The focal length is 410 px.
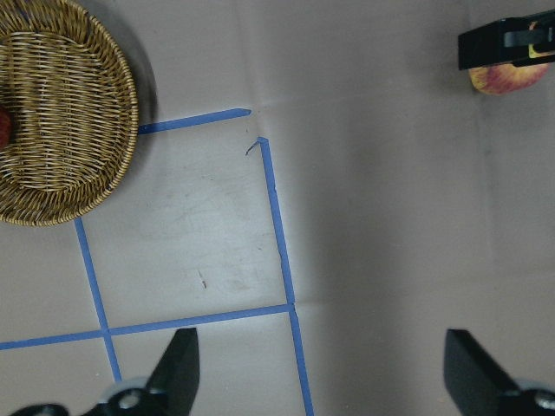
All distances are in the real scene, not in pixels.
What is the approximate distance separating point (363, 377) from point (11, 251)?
0.47m

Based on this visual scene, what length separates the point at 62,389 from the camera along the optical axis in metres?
0.54

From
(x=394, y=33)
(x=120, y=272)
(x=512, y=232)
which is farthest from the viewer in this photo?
(x=120, y=272)

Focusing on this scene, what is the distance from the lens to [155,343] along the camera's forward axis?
1.704 feet

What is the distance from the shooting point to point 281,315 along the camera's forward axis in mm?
504

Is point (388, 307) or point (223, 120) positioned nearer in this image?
point (223, 120)

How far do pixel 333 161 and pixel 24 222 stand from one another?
0.35 meters

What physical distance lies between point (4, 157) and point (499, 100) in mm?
566

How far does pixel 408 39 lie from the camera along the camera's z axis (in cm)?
43.3

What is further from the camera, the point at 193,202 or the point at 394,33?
the point at 193,202

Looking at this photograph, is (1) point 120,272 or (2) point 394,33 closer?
(2) point 394,33

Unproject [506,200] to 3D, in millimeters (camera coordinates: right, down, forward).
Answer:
(254, -8, 463)

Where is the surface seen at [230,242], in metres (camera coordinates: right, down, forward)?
(-0.066, 0.042, 0.488)

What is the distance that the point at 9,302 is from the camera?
0.52 m

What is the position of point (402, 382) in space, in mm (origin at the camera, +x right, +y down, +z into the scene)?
(150, 223, 516)

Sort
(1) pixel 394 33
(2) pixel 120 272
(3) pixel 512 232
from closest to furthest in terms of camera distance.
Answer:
(1) pixel 394 33 < (3) pixel 512 232 < (2) pixel 120 272

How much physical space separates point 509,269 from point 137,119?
45.7 cm

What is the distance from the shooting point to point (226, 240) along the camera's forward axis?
19.20 inches

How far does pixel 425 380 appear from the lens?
0.51 m

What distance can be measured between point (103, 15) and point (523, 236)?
0.54 m

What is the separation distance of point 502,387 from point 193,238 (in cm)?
42.1

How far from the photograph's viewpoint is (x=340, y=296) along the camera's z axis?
1.626 ft

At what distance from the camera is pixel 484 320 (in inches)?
19.46
